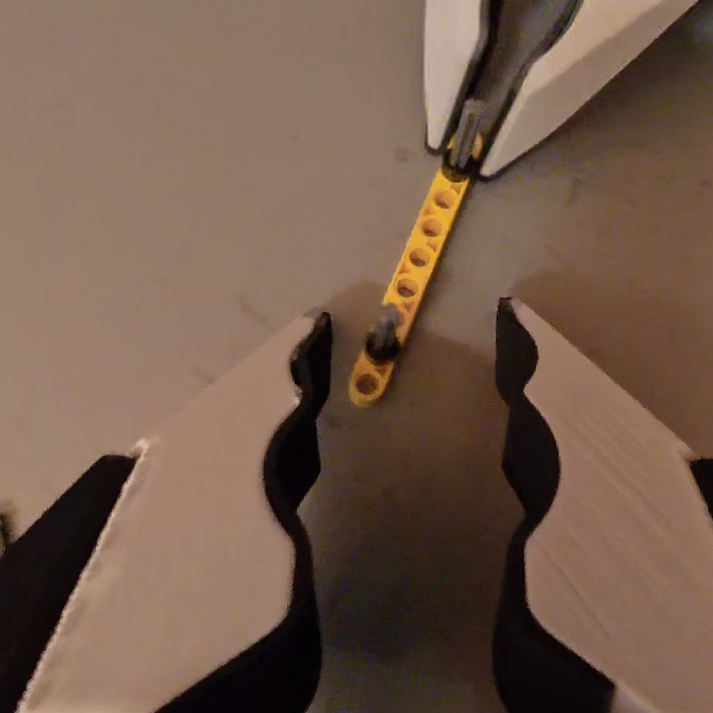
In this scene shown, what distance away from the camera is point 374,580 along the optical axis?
0.473 ft

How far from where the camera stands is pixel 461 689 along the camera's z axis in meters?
0.14

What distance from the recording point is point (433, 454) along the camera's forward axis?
15.3 centimetres

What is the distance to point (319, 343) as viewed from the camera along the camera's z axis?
5.05 inches

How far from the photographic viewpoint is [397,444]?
0.15 metres

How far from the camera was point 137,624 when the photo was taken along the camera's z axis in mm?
72

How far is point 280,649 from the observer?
6.9cm

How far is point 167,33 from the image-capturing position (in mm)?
178

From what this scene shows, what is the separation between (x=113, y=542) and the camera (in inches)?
3.25
